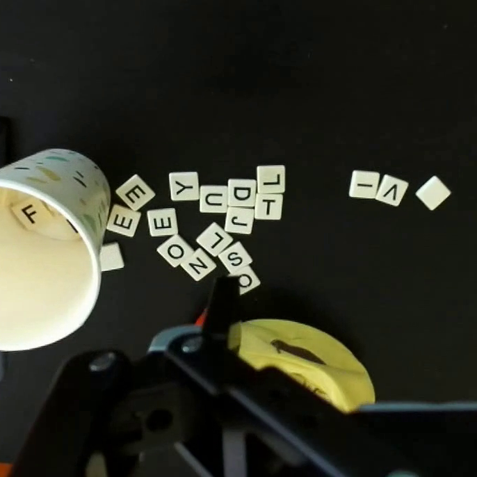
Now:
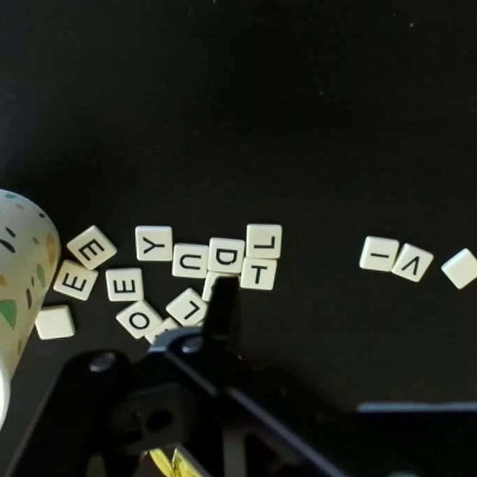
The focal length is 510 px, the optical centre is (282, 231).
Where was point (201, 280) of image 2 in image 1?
[223, 214]
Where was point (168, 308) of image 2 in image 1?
[198, 240]
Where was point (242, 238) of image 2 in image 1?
[253, 178]
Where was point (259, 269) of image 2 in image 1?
[268, 202]
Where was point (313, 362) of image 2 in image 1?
[318, 280]
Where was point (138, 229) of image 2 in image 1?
[171, 174]
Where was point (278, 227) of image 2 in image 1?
[282, 167]
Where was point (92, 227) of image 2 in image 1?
[134, 176]
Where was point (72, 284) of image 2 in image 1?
[121, 223]
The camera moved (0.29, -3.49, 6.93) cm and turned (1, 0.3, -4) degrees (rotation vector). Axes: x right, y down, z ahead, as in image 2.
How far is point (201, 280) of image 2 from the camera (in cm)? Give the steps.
In image 1: (223, 214)
Lens distortion: small
Without the rotation = (223, 214) rotated by (-1, -0.3, 4) degrees = (221, 219)
Parallax in y = 219 - 280 = -61 px
Pixels from centre = 219 - 231 = -12 px
Depth = (focal length * move down - pixels from centre * move ahead) / parallax = (510 * (-3.49) - (-12) * 6.93) / (-61) = (-1779.9 - (-83.16)) / (-61) = -1696.74 / (-61) = 27.8 cm
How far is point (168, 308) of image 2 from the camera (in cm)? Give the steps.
In image 1: (198, 240)
Lens distortion: small
Without the rotation = (198, 240) rotated by (-1, -0.3, 4) degrees = (194, 243)
Parallax in y = 243 - 308 = -65 px
Pixels from centre = 243 - 231 = 12 px
Depth = (focal length * move down - pixels from centre * move ahead) / parallax = (510 * (-3.49) - 12 * 6.93) / (-65) = (-1779.9 - 83.16) / (-65) = -1863.06 / (-65) = 28.7 cm
